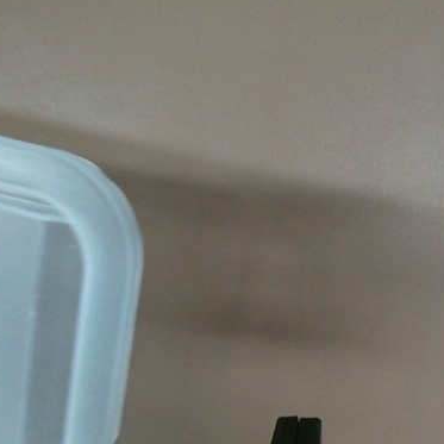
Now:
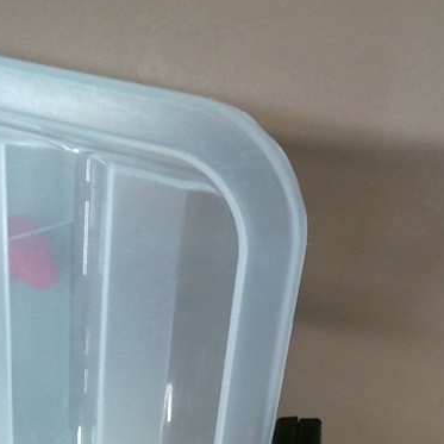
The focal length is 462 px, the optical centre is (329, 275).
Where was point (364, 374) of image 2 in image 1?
[195, 375]
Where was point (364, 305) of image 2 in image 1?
[190, 313]
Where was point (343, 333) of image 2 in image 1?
[174, 340]
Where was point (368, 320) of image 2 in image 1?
[194, 327]
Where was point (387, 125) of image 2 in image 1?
[199, 160]
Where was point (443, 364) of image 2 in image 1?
[260, 361]
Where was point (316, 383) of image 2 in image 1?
[153, 388]
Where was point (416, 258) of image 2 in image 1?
[230, 271]
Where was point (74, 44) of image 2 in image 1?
out of view
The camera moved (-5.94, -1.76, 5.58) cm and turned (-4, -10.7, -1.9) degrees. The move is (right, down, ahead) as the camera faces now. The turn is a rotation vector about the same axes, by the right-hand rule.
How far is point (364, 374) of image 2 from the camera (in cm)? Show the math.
In image 1: (195, 375)
Lens distortion: small
Without the rotation = (195, 375) rotated by (4, 10.7, 1.9) degrees = (283, 336)
Disparity in x = 283 - 364 = -81 px
Pixels from centre = 283 - 329 = -46 px
Depth = (focal length × move right - pixels from centre × move ahead) / disparity = (462 × (-5.94) - (-46) × 5.58) / (-81) = (-2744.28 - (-256.68)) / (-81) = -2487.6 / (-81) = 30.7 cm
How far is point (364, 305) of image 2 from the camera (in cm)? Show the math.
In image 1: (190, 313)
Lens distortion: small
Without the rotation = (190, 313) rotated by (4, 10.7, 1.9) degrees = (280, 277)
Disparity in x = 280 - 364 = -84 px
Pixels from centre = 280 - 329 = -49 px
Depth = (focal length × move right - pixels from centre × move ahead) / disparity = (462 × (-5.94) - (-49) × 5.58) / (-84) = (-2744.28 - (-273.42)) / (-84) = -2470.86 / (-84) = 29.4 cm
